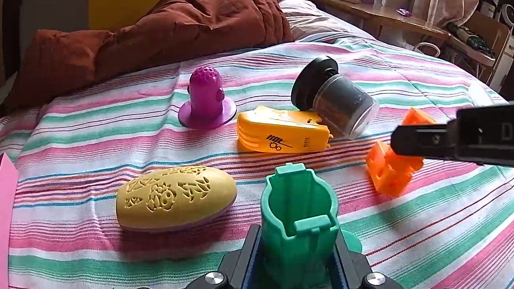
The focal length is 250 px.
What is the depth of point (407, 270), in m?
0.125
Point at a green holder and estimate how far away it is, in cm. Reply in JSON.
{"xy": [297, 211], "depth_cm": 11.1}
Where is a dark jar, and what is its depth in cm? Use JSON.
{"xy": [335, 98], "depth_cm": 19.4}
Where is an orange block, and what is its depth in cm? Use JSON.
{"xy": [393, 167], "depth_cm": 15.1}
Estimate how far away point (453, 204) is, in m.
0.166
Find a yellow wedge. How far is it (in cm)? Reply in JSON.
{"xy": [282, 133], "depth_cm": 17.6}
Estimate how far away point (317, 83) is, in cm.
19.8
